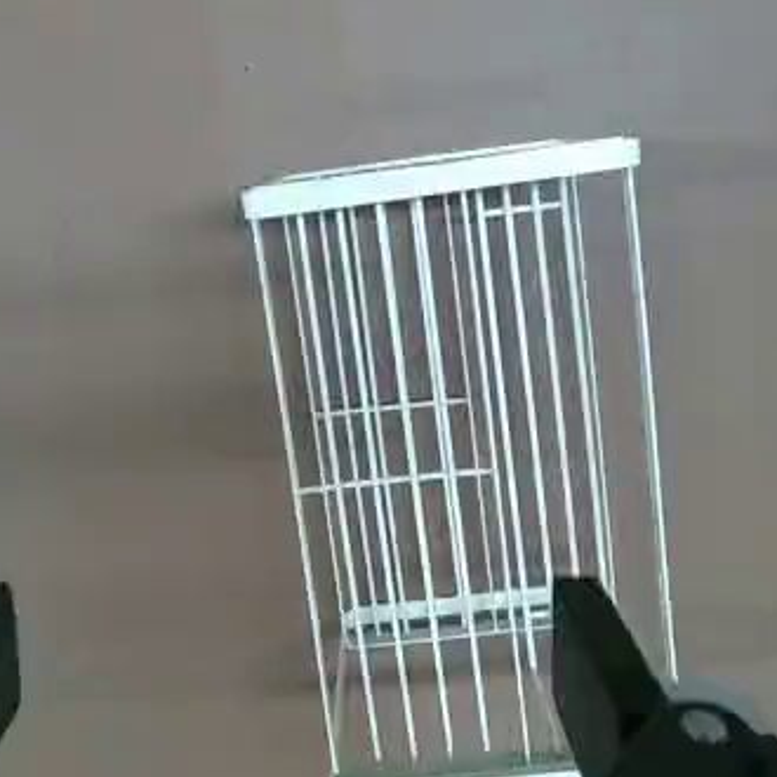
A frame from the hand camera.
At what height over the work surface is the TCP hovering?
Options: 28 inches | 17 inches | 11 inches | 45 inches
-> 17 inches
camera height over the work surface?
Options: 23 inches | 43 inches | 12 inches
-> 23 inches
